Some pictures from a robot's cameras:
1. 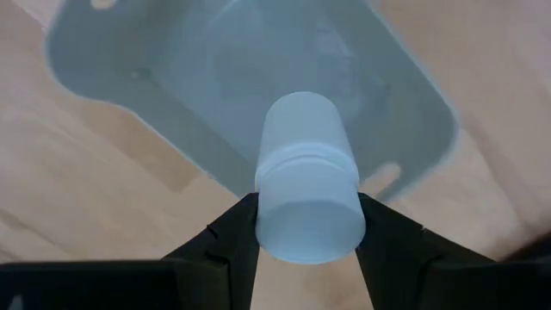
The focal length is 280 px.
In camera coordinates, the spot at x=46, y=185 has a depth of 26.4 centimetres.
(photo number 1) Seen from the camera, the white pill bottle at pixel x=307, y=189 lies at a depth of 8.5 centimetres.
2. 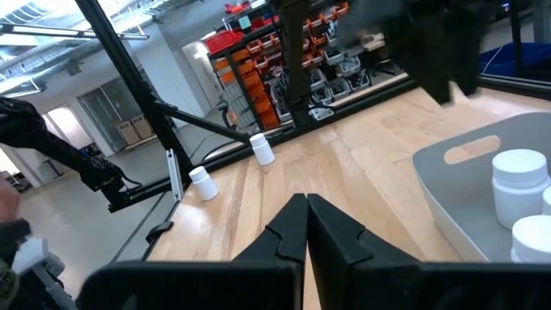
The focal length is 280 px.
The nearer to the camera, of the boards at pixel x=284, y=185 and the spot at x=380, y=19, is the spot at x=380, y=19.
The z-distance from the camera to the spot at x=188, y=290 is 3.5 centimetres.
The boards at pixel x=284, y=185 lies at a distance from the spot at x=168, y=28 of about 543.2 centimetres.
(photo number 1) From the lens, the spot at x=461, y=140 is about 24.2 centimetres away.
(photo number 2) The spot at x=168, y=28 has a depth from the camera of 501.5 centimetres.
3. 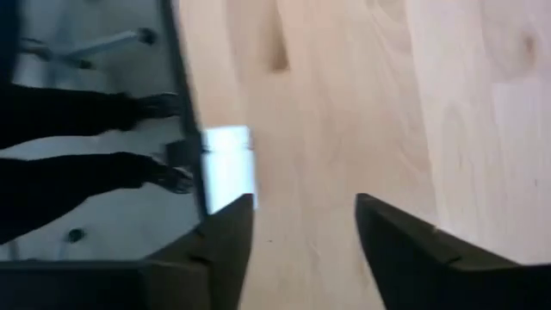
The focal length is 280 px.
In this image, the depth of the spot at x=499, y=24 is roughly 19.8 centimetres.
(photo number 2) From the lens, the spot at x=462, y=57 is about 25.0 centimetres away.
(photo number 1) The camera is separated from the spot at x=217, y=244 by 6.4 centimetres.
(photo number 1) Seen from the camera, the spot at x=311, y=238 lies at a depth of 8.7 centimetres.
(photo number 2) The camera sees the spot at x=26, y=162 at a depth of 458.8 centimetres.
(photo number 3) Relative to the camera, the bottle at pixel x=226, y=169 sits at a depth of 25.5 centimetres.
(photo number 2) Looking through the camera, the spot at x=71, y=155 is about 72.1 centimetres away.
